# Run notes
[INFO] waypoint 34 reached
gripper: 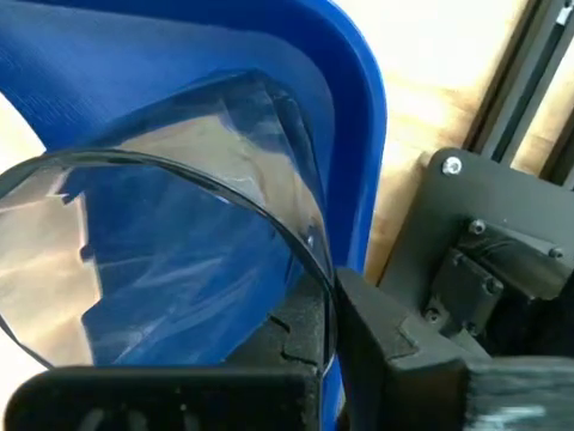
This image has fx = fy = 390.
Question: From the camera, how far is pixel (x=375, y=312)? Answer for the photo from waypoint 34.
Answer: Approximately 7.6 cm.

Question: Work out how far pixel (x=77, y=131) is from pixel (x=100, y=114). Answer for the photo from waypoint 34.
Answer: 1.5 cm or so.

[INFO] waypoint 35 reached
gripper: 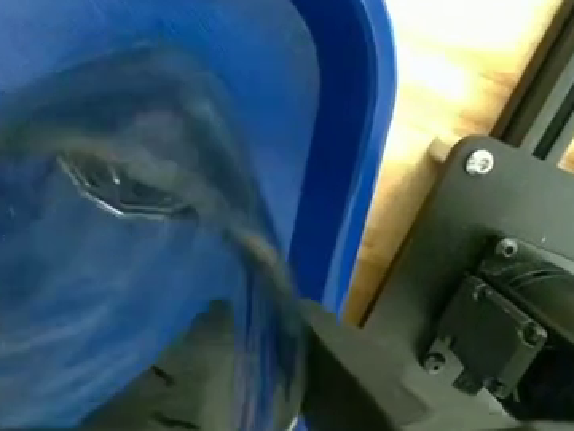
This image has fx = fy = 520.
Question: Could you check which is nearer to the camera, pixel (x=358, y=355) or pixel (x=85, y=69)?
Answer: Pixel (x=358, y=355).

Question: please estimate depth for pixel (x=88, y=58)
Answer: That's 17.4 cm.

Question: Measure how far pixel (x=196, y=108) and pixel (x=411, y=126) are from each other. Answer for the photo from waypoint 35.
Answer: 8.4 cm

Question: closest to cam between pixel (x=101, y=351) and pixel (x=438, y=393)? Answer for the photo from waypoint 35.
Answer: Closer: pixel (x=438, y=393)

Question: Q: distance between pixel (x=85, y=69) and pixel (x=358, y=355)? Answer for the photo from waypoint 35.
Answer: The distance is about 14.4 cm.

